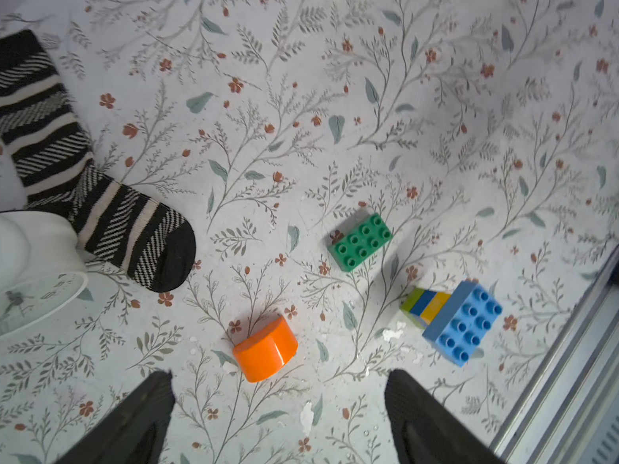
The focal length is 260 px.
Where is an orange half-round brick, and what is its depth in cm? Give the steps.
Location: (266, 351)
Edges: (241, 369), (293, 334)
Apparent span = √((293 − 241)² + (369 − 334)²) = 63 px
True span ≈ 5.9 cm
Depth = focal length × true span / apparent span = 260 × 5.9 / 63 = 24.3 cm
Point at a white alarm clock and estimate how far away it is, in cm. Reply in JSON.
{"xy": [5, 267], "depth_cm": 16.7}
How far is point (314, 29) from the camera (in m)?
0.312
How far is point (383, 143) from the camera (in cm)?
31.2
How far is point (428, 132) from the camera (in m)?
0.318
